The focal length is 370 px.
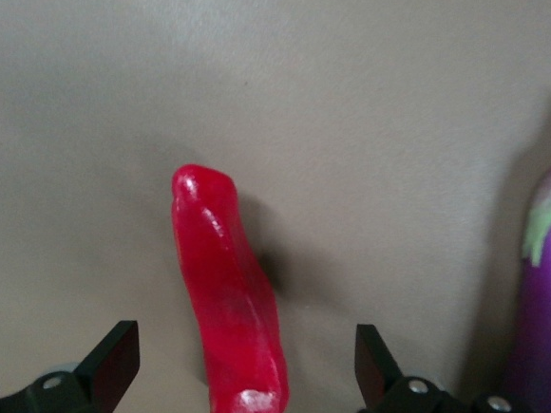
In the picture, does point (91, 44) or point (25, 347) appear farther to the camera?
point (25, 347)

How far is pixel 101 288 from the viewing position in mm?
201

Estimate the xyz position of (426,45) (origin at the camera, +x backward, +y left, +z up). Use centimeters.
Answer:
(-16.6, -6.8, 7.3)

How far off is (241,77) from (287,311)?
0.394 feet

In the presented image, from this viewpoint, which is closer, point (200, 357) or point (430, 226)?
point (430, 226)

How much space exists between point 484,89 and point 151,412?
24.1cm

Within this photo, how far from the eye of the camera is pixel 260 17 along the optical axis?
0.173 meters

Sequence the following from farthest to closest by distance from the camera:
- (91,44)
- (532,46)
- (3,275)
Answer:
1. (3,275)
2. (91,44)
3. (532,46)

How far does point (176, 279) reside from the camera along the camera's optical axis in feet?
0.641

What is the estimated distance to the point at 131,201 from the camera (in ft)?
0.631

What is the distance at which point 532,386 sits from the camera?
0.158 meters

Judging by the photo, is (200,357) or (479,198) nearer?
(479,198)

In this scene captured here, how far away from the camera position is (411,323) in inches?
7.20

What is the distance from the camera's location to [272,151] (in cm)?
18.0

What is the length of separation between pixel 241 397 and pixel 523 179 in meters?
0.161

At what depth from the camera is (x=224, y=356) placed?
161 mm

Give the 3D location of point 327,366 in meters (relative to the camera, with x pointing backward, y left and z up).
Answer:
(-0.192, -0.027, -0.084)

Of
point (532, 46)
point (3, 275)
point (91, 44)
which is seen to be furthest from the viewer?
point (3, 275)

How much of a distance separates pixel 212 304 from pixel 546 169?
16.0 centimetres

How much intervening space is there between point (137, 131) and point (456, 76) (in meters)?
0.155

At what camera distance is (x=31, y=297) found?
0.207 m

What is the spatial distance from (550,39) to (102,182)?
0.221 meters

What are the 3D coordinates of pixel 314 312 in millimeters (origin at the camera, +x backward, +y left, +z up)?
(-189, -20, -54)
